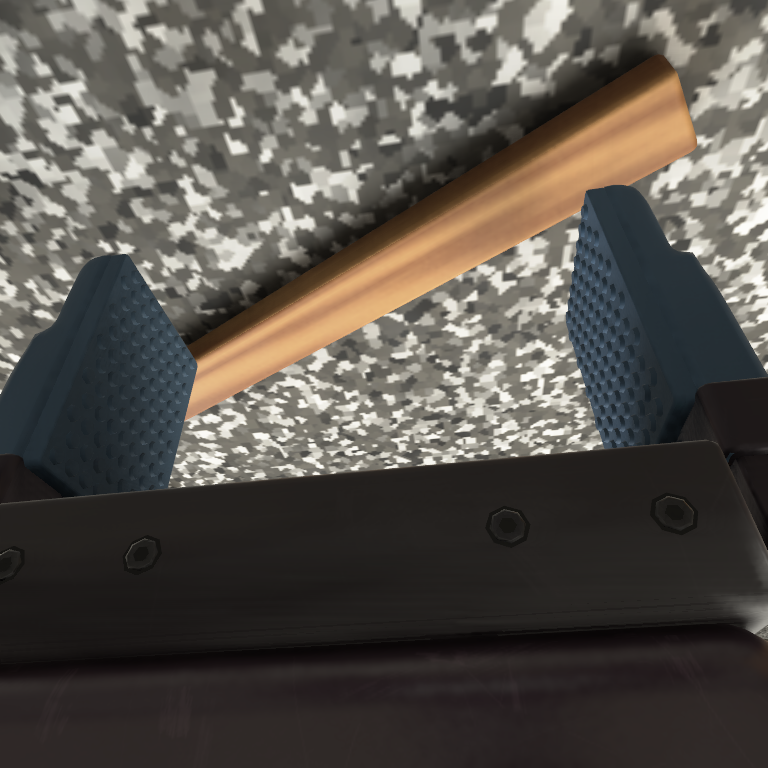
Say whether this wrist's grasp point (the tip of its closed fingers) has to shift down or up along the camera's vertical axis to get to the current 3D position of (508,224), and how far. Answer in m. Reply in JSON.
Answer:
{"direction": "up", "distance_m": 0.019}

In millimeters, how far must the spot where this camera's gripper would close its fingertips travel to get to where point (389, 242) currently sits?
26

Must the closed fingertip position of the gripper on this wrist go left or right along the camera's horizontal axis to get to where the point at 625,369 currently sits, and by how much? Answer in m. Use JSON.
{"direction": "right", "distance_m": 0.046}

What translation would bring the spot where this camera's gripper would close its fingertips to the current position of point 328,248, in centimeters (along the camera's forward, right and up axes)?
(3.4, -1.1, 1.8)

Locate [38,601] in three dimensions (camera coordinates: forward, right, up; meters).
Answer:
(0.065, -0.040, -0.025)

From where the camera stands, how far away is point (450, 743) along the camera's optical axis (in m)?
0.050

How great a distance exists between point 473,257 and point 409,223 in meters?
0.020

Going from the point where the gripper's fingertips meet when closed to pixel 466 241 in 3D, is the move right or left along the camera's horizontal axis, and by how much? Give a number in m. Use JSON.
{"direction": "right", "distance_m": 0.027}

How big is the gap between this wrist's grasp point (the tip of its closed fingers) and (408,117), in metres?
0.043

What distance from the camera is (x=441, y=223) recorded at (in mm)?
144

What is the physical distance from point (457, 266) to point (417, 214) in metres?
0.019

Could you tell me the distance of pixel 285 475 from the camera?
26.8 centimetres

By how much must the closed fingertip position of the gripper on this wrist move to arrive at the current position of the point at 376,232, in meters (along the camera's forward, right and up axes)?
(0.026, 0.003, 0.020)

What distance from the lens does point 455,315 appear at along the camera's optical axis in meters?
0.186

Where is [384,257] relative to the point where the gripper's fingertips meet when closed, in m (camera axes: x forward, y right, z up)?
(0.023, 0.005, 0.013)

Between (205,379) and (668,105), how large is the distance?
154 mm

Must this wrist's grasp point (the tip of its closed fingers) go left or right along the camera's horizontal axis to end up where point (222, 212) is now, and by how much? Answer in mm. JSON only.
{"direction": "left", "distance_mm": 39}

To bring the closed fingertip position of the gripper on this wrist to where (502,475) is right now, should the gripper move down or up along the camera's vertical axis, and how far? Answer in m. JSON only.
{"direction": "down", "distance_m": 0.033}

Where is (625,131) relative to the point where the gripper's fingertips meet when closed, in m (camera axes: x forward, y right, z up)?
(-0.004, 0.059, 0.035)

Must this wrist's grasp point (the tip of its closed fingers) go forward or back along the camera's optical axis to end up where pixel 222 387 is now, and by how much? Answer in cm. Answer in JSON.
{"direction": "forward", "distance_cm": 6.7}
